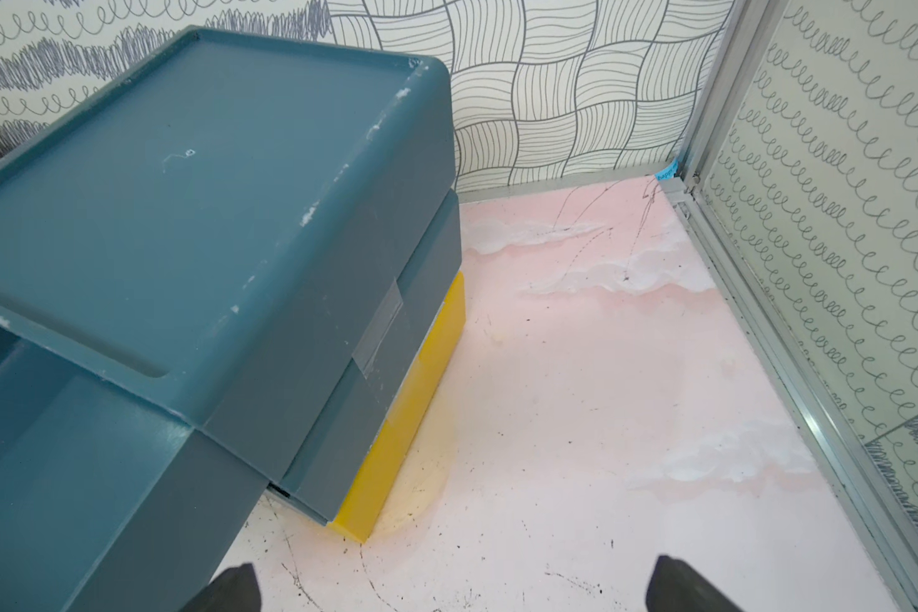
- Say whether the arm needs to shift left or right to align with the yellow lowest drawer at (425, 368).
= left
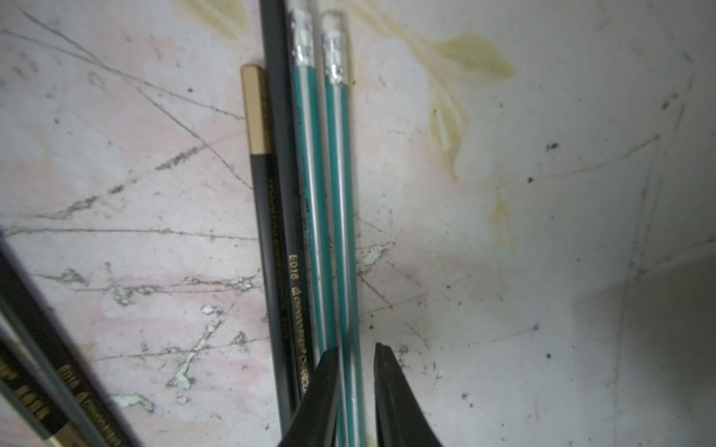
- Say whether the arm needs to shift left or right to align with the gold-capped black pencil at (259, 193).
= left
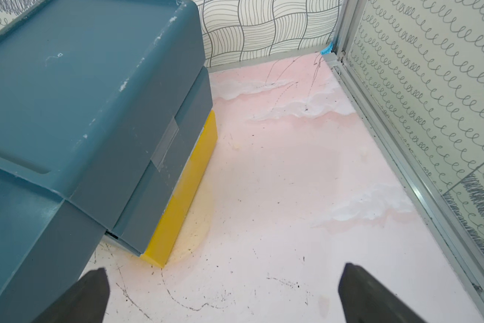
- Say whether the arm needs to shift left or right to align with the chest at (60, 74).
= left
